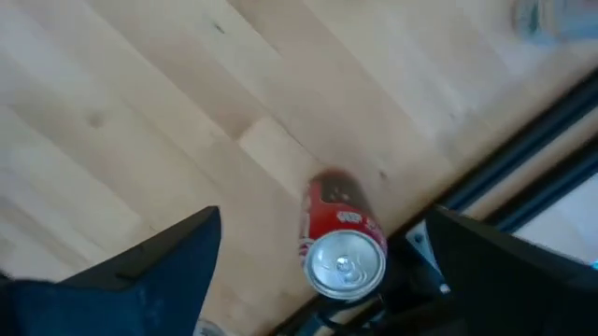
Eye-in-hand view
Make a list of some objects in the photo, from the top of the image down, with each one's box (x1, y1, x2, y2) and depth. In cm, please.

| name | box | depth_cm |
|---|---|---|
| black metal rail | [269, 69, 598, 335] | 27.4 |
| red soda can | [299, 169, 387, 301] | 20.1 |

